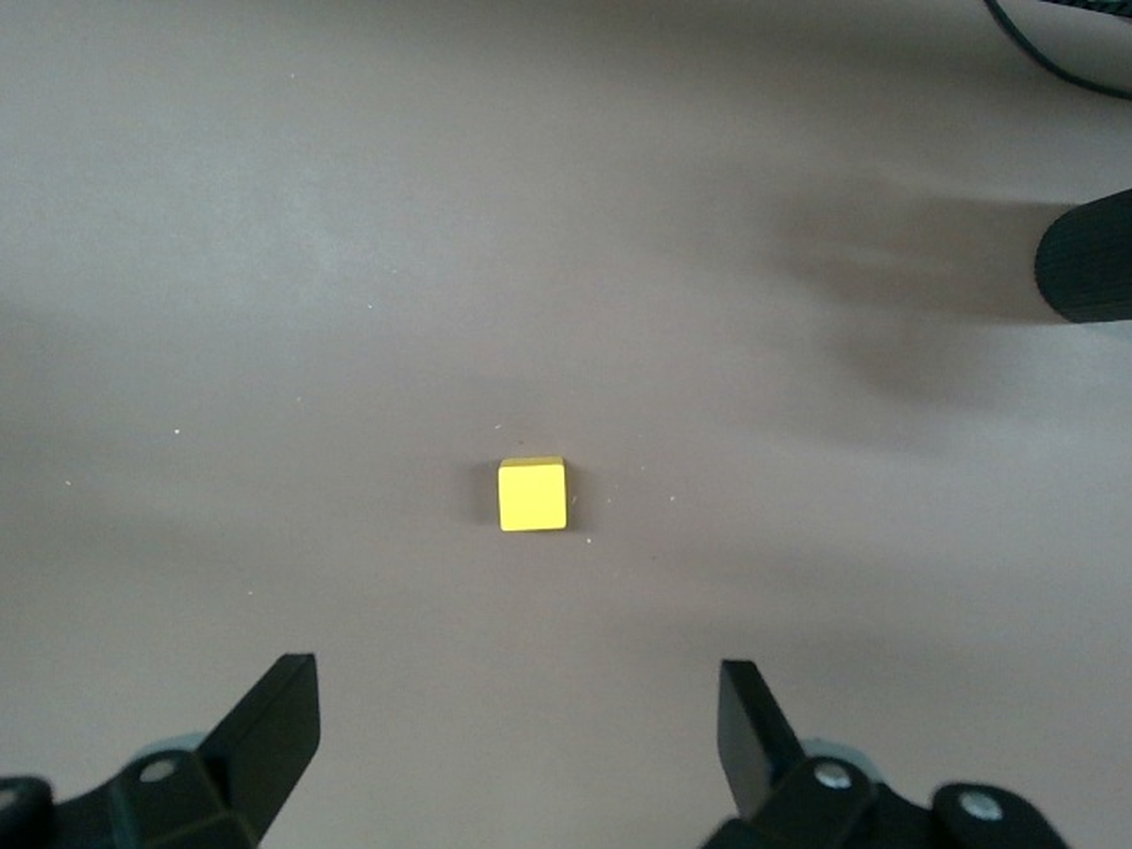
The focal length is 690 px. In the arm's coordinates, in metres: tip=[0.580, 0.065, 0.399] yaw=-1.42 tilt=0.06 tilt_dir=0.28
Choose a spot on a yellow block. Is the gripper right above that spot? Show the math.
Yellow block: pixel (533, 481)
Going straight down, the gripper lands at: (555, 479)
Error right in the image ~ -0.017 m
Error up in the image ~ -0.003 m
Image right, in the arm's axes = (cos(yaw), sin(yaw)) = (cos(-1.42), sin(-1.42)) = (0.150, -0.989)
Image up, in the arm's axes = (-sin(yaw), cos(yaw)) = (0.989, 0.150)
Move = error right * image right + error up * image up = -0.017 * (0.150, -0.989) + (-0.003) * (0.989, 0.150) = (-0.006, 0.016) m
New position = tip + move = (0.580, 0.065) + (-0.006, 0.016) = (0.574, 0.081) m
Length of the move = sqrt((-0.006)**2 + 0.016**2) = 0.017 m
Lined up (within 0.02 m)? 0.017 < 0.02, so yes
